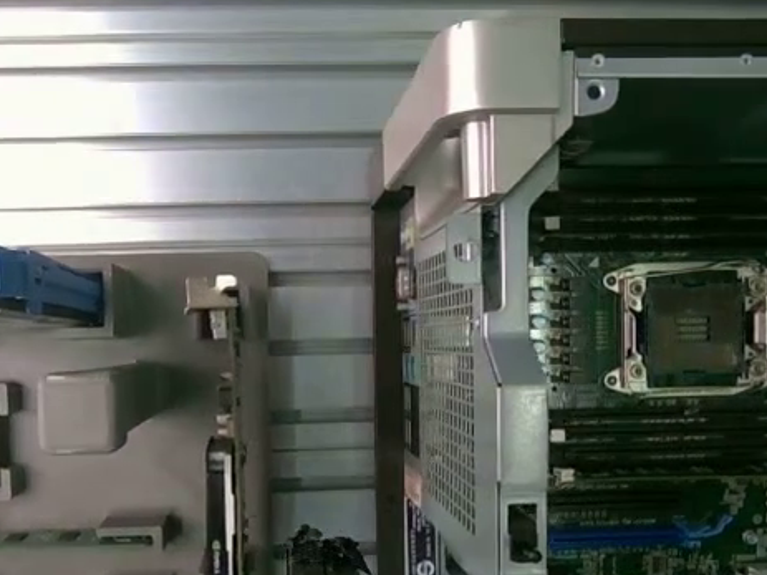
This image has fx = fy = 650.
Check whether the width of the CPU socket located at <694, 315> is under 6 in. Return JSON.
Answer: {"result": true}
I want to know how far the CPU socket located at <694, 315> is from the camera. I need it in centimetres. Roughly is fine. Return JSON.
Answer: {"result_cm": 36}
